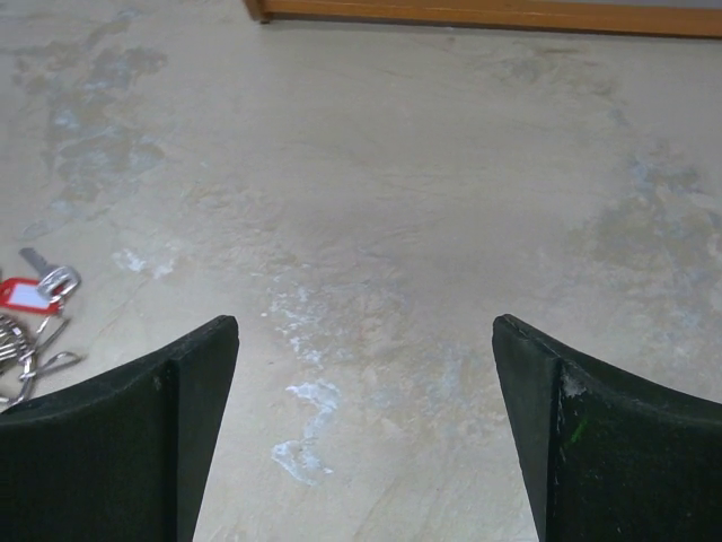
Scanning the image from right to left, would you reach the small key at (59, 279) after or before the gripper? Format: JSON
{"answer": "after"}

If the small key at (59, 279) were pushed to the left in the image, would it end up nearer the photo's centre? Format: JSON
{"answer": "no"}

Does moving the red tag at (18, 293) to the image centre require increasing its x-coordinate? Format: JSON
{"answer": "yes"}

